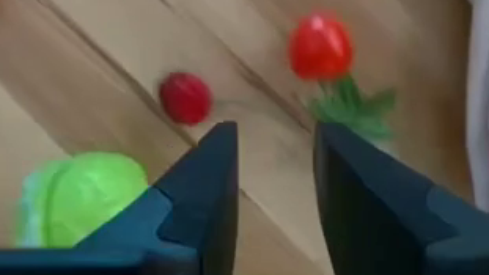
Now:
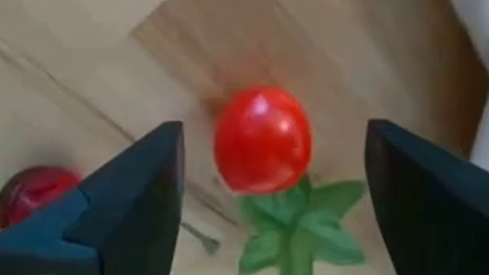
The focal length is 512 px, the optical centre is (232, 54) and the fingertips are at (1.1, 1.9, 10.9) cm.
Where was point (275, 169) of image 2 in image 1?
[328, 66]
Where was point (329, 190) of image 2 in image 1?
[372, 103]
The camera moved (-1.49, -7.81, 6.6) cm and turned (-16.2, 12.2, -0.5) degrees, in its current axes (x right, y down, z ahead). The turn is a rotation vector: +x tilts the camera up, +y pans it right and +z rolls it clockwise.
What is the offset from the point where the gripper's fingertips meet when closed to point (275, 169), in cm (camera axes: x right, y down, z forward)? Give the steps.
In image 1: (328, 66)
Lens distortion: small
Corrected for the turn = (328, 66) rotated by (16.2, -12.2, 0.5) degrees = (219, -81)
Shift in y = -81 − 169 = -250 px
Pixels from centre = -81 − 54 = -135 px
Depth = (focal length × move down − pixels from centre × move ahead) ÷ shift = (512 × (-7.81) − (-135) × 6.6) ÷ (-250) = (-3998.72 − (-891)) ÷ (-250) = -3107.72 ÷ (-250) = 12.4 cm
Right of the camera = (x − centre x) × depth ÷ focal length = (275 − 232) × 12.4 ÷ 512 = 1.0 cm
Down from the camera = (y − centre y) × depth ÷ focal length = (169 − 54) × 12.4 ÷ 512 = 2.8 cm
Offset = (right, down, depth) − fingertips = (1.0, 2.8, 12.4) − (1.1, 1.9, 10.9) = (-0.1, 0.9, 1.5) cm
Would the fingertips close on that exact spot? maybe
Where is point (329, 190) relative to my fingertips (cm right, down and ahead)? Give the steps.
In image 1: (372, 103)
Lens distortion: small
Corrected for the turn = (372, 103) rotated by (16.2, -12.2, 0.5) degrees = (260, -42)
Shift in y = -42 − 190 = -232 px
Pixels from centre = -42 − 54 = -96 px
Depth = (focal length × move down − pixels from centre × move ahead) ÷ shift = (512 × (-7.81) − (-96) × 6.6) ÷ (-232) = (-3998.72 − (-633.6)) ÷ (-232) = -3365.12 ÷ (-232) = 14.5 cm
Right of the camera = (x − centre x) × depth ÷ focal length = (329 − 232) × 14.5 ÷ 512 = 2.7 cm
Down from the camera = (y − centre y) × depth ÷ focal length = (190 − 54) × 14.5 ÷ 512 = 3.9 cm
Offset = (right, down, depth) − fingertips = (2.7, 3.9, 14.5) − (1.1, 1.9, 10.9) = (1.6, 2.0, 3.6) cm
Would the fingertips close on that exact spot? no
